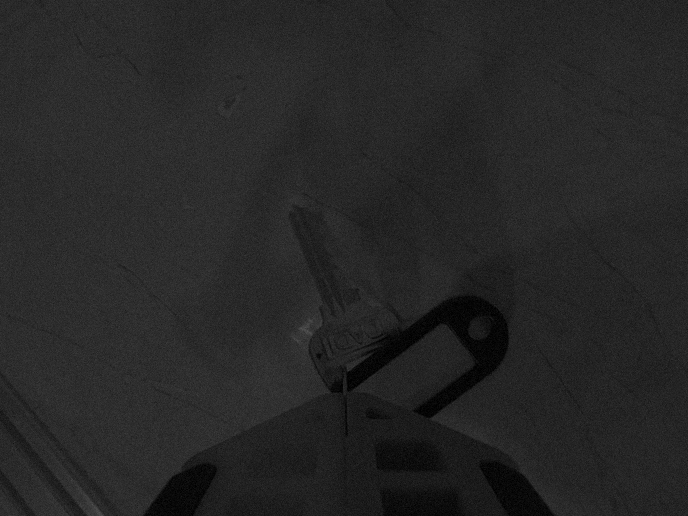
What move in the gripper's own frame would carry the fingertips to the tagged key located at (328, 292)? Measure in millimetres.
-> 5 mm to the left, 12 mm up, 34 mm forward.
